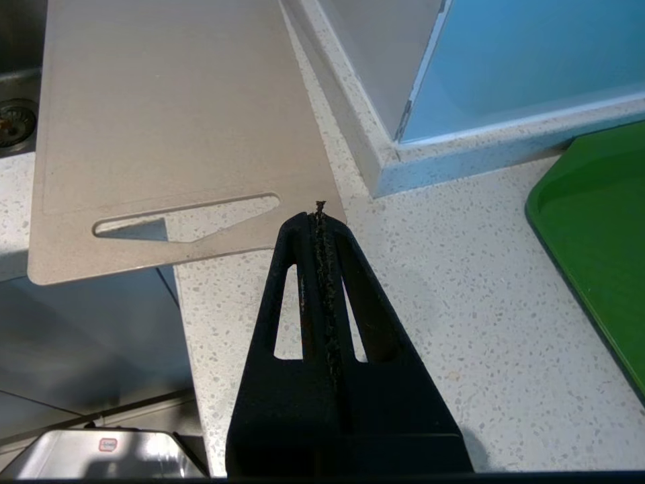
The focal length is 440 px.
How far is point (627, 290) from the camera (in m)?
0.33
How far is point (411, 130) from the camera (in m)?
0.32
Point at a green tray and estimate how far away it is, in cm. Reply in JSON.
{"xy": [612, 207], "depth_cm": 36.4}
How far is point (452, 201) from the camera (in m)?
0.36
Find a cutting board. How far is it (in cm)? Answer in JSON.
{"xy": [179, 128], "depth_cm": 39.2}
